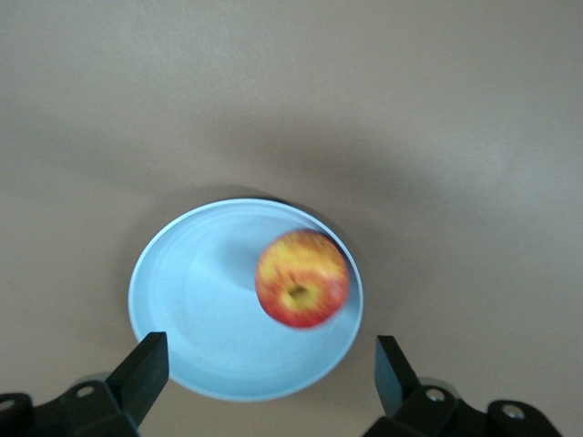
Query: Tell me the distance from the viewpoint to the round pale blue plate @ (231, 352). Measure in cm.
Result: 34.1
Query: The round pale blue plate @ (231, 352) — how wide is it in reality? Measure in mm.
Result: 199
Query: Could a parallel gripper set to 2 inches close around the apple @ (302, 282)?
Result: No.
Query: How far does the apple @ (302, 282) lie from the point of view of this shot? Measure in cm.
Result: 25.8
